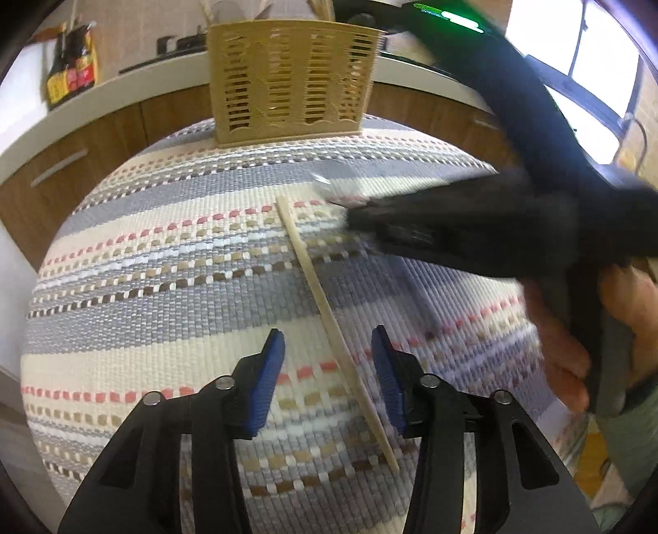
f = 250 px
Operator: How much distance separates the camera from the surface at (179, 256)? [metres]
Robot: approximately 0.153 m
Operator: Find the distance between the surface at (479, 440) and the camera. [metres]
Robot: approximately 0.053 m
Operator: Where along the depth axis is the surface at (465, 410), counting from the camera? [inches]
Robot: approximately 2.4 in
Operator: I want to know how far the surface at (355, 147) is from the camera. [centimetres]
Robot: approximately 26.3 cm
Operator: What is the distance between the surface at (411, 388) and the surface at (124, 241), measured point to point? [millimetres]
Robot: approximately 217 mm
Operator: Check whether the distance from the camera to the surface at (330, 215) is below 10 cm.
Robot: no
